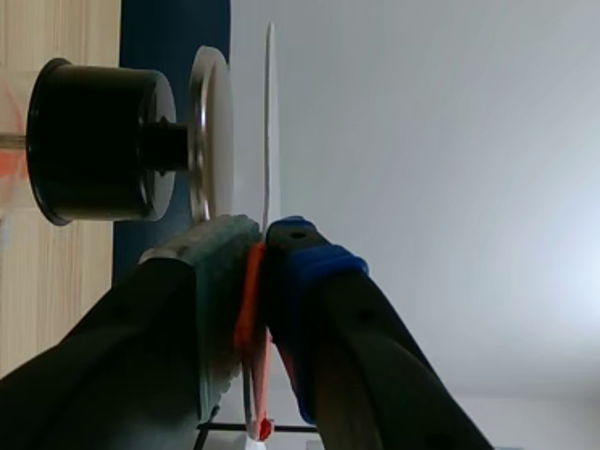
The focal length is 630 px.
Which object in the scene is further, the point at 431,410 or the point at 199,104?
the point at 199,104

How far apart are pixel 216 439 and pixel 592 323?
1.393 meters

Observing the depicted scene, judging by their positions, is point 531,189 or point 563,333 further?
point 563,333

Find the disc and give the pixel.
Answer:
(216, 137)

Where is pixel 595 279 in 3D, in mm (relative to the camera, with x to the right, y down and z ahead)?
(840, 156, 1755)

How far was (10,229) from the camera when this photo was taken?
0.365 metres

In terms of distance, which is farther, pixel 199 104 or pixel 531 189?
pixel 531 189

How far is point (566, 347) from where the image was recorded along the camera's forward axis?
6.989 feet

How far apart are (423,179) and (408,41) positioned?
1.285 feet

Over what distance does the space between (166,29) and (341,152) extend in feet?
2.662

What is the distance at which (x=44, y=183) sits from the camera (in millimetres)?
138

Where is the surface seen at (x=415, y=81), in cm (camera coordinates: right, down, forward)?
(22.4, -27.9, 121.8)

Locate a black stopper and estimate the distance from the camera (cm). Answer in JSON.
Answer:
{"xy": [94, 142], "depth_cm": 13.7}

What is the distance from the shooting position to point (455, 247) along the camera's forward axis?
5.458 ft

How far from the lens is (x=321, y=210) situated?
1.565 m

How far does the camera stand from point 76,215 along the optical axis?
0.147 meters

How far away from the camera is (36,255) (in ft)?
1.316

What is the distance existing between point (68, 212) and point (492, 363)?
2.309m

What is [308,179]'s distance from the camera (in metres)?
1.472
